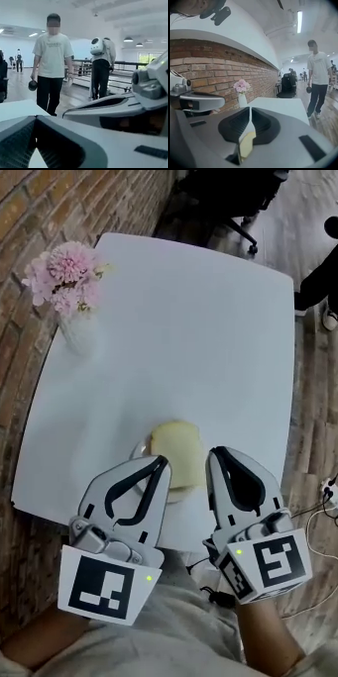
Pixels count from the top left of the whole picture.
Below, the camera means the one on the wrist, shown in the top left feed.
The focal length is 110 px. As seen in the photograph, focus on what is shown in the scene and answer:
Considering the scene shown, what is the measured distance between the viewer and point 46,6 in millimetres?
3041

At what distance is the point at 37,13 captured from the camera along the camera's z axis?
2.86 meters

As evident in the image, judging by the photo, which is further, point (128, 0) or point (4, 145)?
point (128, 0)

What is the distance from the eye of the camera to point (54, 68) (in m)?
1.35

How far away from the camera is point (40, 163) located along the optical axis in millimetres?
305

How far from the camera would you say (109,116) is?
0.428ft

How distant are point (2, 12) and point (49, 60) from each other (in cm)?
245.3

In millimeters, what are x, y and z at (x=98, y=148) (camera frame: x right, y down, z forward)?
(10, 38, 66)

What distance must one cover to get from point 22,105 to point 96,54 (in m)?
2.39

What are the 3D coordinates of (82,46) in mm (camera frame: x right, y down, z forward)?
(12, -1582, 4641)

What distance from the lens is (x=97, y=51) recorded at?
2661 millimetres

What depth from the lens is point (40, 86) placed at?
1.37 metres

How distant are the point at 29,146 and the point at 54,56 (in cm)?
132.0

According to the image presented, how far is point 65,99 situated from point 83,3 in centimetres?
351.1

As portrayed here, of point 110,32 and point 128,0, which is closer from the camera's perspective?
point 128,0

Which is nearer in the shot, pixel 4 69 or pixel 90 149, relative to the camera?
pixel 90 149

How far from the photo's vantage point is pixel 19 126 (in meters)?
0.08

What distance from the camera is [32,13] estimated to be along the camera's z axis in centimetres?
272.6

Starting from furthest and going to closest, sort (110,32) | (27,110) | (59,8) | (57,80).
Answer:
1. (110,32)
2. (59,8)
3. (57,80)
4. (27,110)

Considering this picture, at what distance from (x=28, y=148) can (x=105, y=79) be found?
2.74 m

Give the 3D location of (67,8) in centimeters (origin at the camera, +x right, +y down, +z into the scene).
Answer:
(-42.9, -282.6, 363.3)

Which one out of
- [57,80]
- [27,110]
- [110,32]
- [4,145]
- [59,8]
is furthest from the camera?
[110,32]

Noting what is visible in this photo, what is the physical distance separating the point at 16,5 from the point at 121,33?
5.30 metres
